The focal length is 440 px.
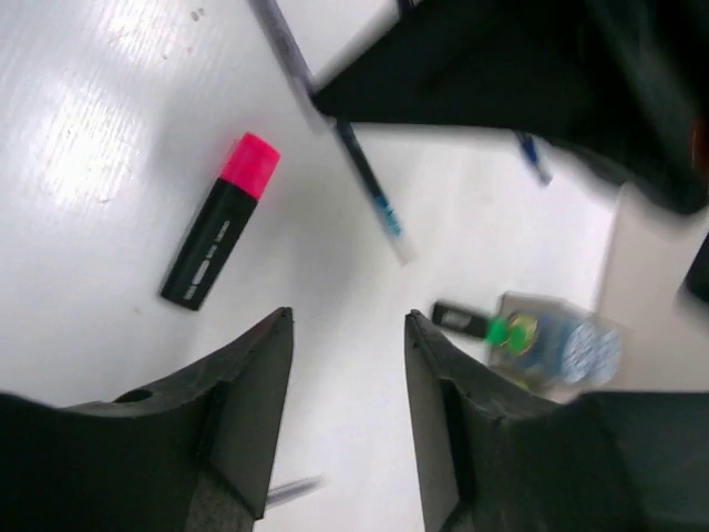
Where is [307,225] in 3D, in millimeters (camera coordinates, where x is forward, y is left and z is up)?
(295, 38, 25)

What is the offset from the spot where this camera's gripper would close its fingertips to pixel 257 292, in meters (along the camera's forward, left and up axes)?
(0.127, 0.062, 0.001)

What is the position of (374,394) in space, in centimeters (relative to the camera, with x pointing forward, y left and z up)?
(35.3, -0.9, -10.6)

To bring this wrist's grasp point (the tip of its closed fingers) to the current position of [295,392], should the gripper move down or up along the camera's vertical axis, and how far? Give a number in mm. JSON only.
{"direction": "down", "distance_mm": 71}

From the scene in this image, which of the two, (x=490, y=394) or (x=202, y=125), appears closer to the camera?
(x=490, y=394)

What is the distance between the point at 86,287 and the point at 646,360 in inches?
24.80

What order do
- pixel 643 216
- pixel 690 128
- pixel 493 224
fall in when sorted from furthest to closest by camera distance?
pixel 643 216
pixel 493 224
pixel 690 128

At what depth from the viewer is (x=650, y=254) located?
602 millimetres

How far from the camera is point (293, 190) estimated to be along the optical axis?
0.286 metres

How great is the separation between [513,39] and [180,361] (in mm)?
228

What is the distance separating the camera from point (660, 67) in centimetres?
11.0

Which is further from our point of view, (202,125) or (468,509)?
(202,125)

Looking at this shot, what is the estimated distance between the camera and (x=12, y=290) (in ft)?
0.640

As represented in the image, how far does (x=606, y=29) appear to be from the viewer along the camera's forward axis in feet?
0.354

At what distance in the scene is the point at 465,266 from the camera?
417 mm

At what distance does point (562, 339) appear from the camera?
420mm

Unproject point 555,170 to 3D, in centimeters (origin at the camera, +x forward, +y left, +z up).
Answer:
(51.7, -22.9, 11.1)

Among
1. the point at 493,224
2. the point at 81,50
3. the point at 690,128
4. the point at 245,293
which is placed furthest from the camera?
the point at 493,224

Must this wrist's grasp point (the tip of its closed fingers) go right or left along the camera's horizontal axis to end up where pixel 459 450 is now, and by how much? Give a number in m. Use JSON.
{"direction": "right", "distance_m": 0.020}

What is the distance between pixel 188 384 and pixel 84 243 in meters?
0.168

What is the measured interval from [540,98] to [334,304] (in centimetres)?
21.9

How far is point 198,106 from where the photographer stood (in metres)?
0.241

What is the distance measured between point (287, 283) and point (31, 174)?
14.7cm

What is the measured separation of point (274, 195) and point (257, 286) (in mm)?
59

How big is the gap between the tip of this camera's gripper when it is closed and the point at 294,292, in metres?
0.150

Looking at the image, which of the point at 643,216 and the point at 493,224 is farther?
the point at 643,216

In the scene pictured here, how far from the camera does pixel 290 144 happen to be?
0.281 metres
